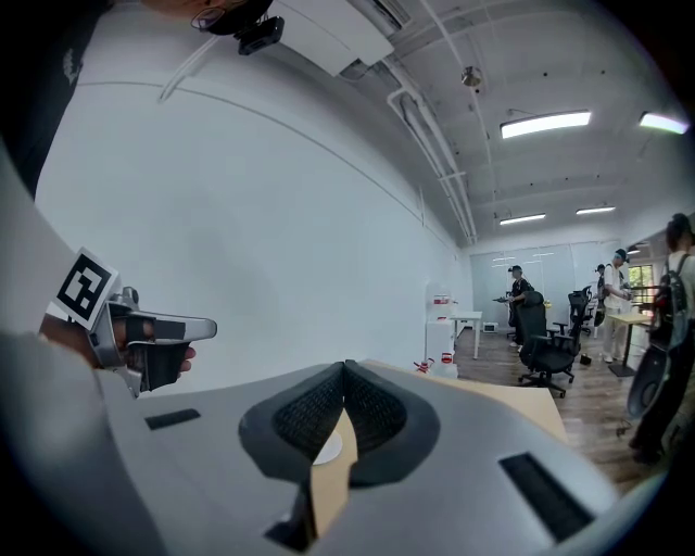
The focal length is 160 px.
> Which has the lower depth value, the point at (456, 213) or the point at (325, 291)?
Looks like the point at (325, 291).
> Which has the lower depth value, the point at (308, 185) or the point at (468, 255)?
Looks like the point at (308, 185).
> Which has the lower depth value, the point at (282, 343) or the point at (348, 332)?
Looks like the point at (282, 343).
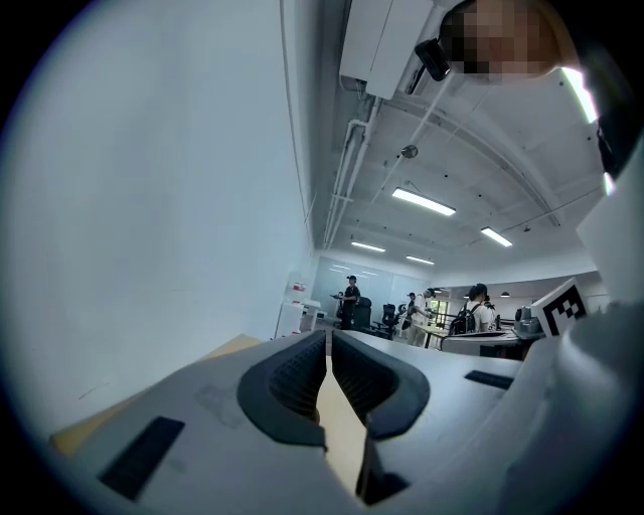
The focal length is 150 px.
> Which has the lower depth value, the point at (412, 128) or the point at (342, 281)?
Looks like the point at (412, 128).
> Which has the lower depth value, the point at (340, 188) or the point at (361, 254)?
Looks like the point at (340, 188).
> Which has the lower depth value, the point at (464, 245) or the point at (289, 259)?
Looks like the point at (289, 259).
